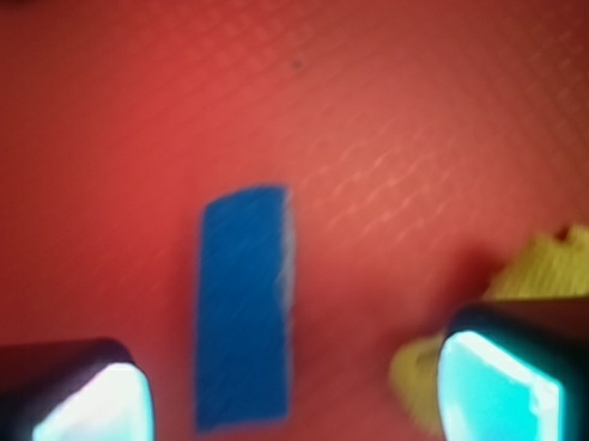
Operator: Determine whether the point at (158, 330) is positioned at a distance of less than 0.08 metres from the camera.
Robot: No
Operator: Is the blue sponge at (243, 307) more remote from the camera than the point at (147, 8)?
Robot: No
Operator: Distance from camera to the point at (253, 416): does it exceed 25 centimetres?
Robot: No
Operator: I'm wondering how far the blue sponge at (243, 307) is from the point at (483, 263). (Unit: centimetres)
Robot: About 7.9 centimetres
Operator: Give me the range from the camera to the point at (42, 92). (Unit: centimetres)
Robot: About 13.7 centimetres
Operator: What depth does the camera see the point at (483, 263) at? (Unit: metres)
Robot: About 0.130 metres
